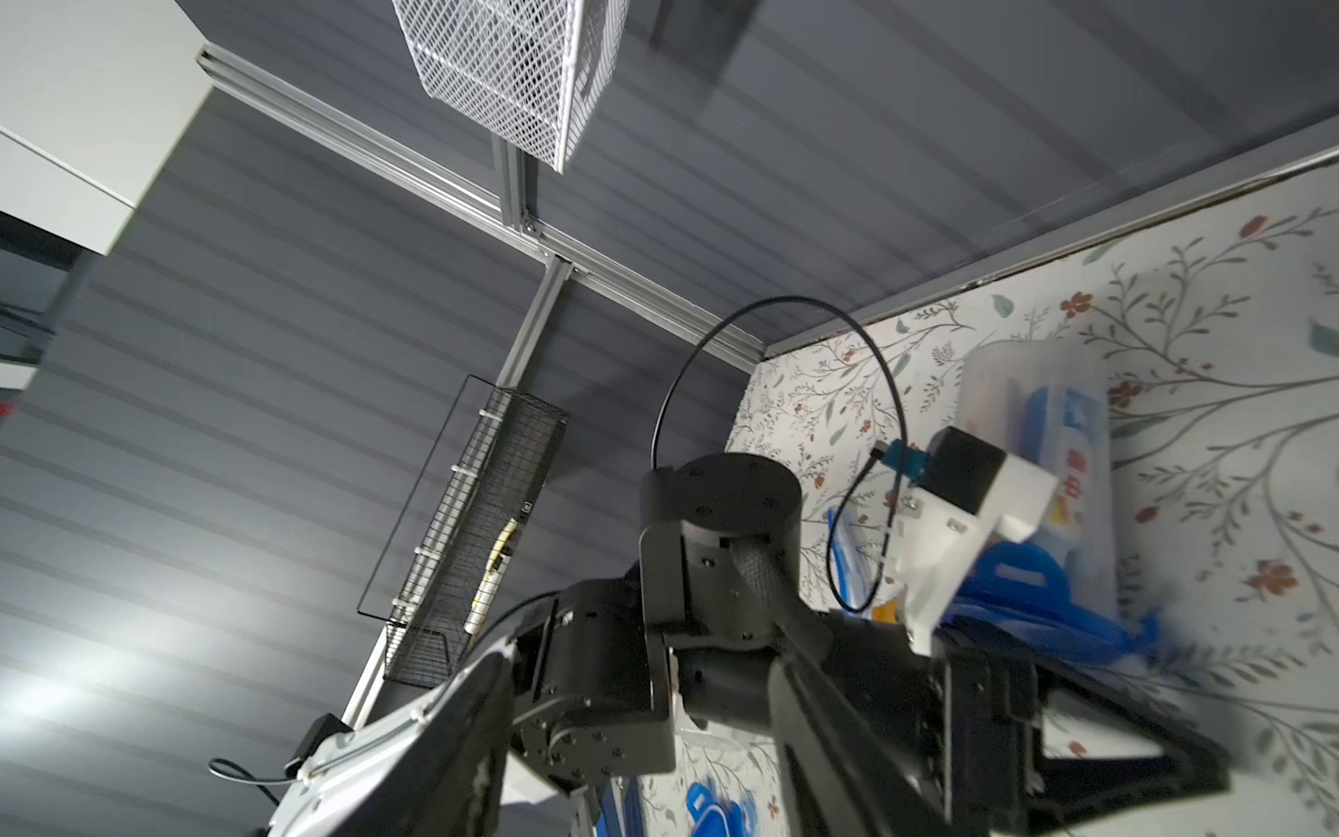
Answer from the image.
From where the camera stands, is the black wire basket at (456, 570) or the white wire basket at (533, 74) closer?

the white wire basket

